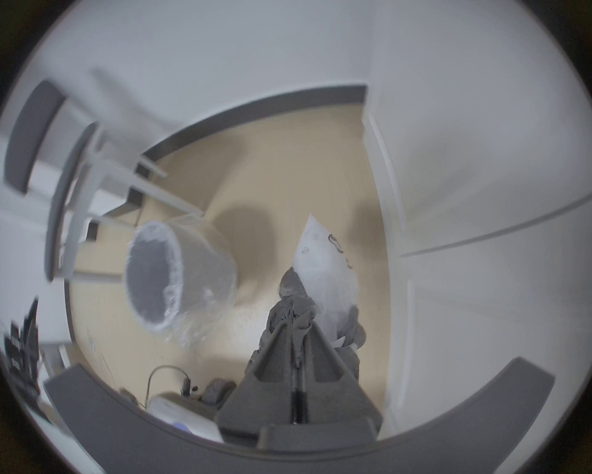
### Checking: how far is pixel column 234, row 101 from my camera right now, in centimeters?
Around 47.0 cm.

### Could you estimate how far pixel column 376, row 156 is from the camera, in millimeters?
Around 353 mm.

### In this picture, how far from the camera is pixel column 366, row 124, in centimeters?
Around 36.9 cm.

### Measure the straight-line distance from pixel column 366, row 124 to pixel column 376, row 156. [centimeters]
Around 11.3 cm.

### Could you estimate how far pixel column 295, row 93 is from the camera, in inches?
Around 18.3 in.

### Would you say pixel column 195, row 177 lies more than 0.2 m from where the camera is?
Yes.

